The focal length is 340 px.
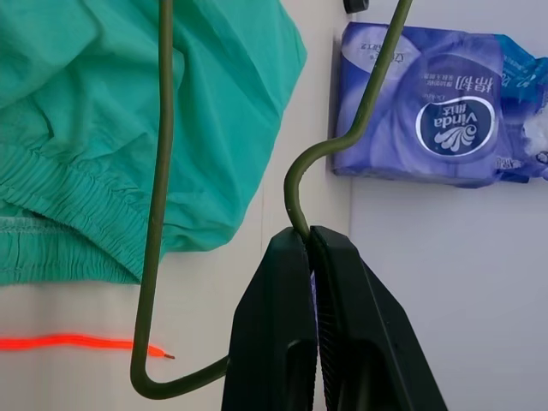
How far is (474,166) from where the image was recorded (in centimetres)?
50.9

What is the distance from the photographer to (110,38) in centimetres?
13.3

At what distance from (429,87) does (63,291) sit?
0.53 m

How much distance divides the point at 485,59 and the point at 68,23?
0.56 metres

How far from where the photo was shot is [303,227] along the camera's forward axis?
0.305ft

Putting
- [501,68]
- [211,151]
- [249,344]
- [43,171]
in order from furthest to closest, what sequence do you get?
[501,68], [211,151], [43,171], [249,344]

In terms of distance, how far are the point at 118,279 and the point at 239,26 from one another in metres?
0.17

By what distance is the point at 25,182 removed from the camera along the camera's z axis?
128mm

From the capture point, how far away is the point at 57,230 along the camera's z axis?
14.5 cm

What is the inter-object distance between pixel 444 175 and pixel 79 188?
51.7 centimetres

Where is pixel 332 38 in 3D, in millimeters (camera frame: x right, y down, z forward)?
(98, -260, 525)

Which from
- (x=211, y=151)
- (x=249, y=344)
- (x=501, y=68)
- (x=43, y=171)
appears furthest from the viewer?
(x=501, y=68)

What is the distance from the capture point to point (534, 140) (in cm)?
52.9

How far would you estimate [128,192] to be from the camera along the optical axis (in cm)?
16.5

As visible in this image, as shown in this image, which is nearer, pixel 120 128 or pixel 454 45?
pixel 120 128

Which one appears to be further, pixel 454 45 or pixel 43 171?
pixel 454 45

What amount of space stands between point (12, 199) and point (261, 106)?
177mm

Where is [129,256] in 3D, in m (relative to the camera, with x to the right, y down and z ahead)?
(-0.071, 0.026, 0.172)

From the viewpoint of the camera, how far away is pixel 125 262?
0.17 meters

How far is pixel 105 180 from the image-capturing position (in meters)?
0.15

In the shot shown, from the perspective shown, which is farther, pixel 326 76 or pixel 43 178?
pixel 326 76

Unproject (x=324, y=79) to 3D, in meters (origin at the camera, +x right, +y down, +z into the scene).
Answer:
(0.081, -0.188, 0.501)

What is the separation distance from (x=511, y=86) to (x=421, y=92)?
0.506 ft
